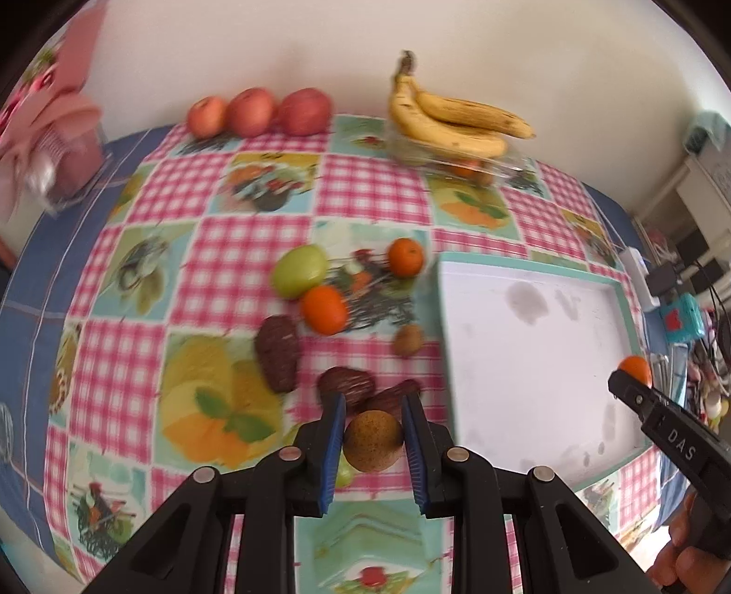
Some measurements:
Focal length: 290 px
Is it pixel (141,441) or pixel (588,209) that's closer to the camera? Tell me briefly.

Looks like pixel (141,441).

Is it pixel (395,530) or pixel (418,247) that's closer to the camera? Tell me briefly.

Looks like pixel (395,530).

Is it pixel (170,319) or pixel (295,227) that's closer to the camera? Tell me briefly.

Looks like pixel (170,319).

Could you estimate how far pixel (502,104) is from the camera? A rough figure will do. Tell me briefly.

I'd say 368 mm.

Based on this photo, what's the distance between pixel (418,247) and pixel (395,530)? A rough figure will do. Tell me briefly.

It's about 241 mm.

